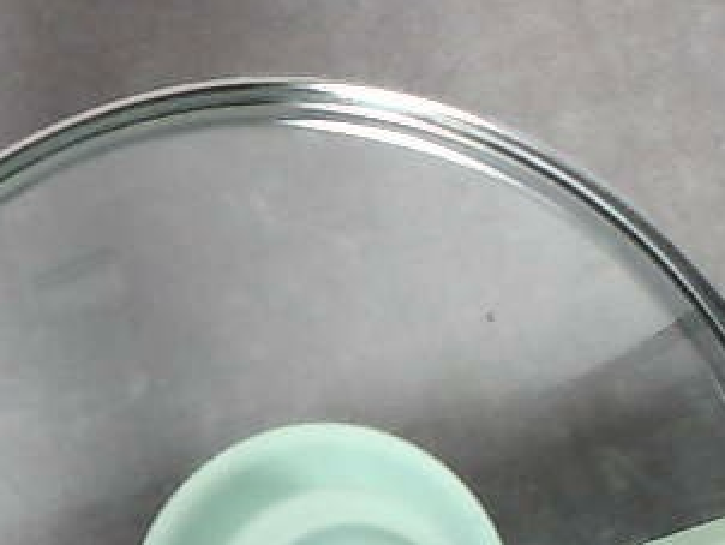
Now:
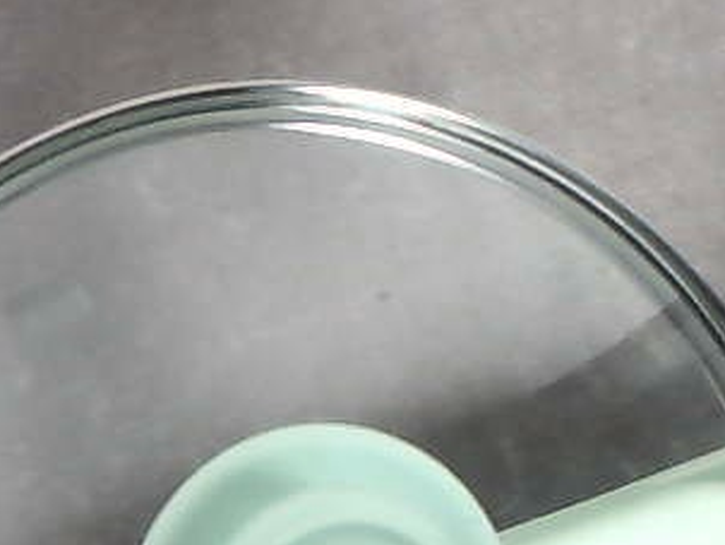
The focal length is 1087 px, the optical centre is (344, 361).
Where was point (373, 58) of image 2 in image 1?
[484, 83]
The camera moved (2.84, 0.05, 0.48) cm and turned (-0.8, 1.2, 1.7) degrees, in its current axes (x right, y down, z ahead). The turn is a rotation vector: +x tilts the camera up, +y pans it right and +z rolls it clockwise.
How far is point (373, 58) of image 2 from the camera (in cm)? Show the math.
Match in image 1: (484, 83)
Lens distortion: small
Corrected for the turn = (484, 83) rotated by (0.8, -1.2, -1.7) degrees = (453, 64)
Disparity in x = 453 - 373 = 80 px
Pixels from centre = 453 - 344 = 109 px
Depth = (focal length * move right - pixels from centre * move ahead) / disparity = (1087 * 2.84 - 109 * 0.48) / 80 = (3087.08 - 52.32) / 80 = 3034.76 / 80 = 37.9 cm
